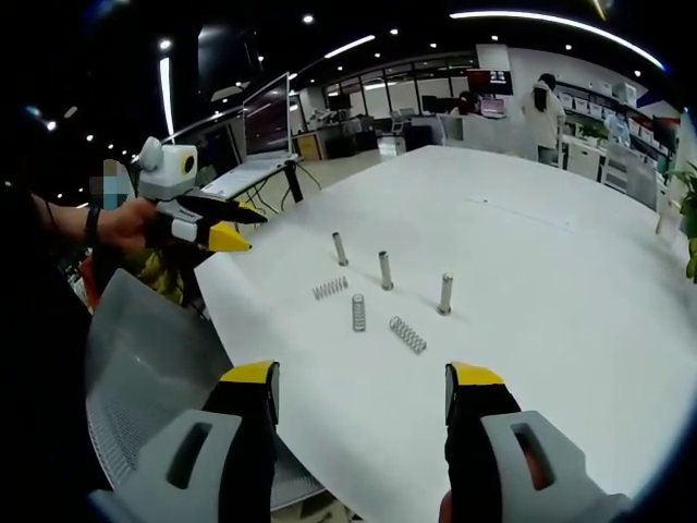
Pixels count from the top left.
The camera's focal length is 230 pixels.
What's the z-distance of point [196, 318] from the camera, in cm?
40.6
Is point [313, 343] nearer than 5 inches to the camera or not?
No
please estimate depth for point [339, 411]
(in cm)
19.6
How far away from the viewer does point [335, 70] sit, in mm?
4284
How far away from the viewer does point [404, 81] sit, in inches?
164.6
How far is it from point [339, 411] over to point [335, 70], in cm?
658.2
